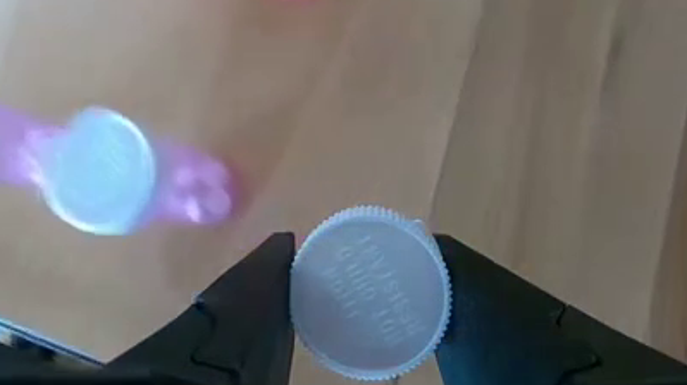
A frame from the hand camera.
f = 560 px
How far away does the spot at pixel (679, 7) sit from the point where this was shot?
A. 839mm
B. 298mm
C. 500mm

B.

How far away does the spot at pixel (532, 241) sit from the point where this was shot?
A. 597mm
B. 302mm

B.

How far away does the spot at pixel (491, 293) sit from the point where this was shot?
A. 126mm
B. 81mm

B.

How far away does the spot at pixel (19, 119) sit from the point where this was shot?
A. 54mm
B. 92mm
C. 159mm
D. 31mm

C.

How far away does the spot at pixel (112, 38) sit from the point where this was shot?
A. 62mm
B. 190mm
C. 36mm
D. 109mm

B.

How far away does the spot at pixel (601, 38) sit from the point where this was shot?
A. 144mm
B. 303mm

B.

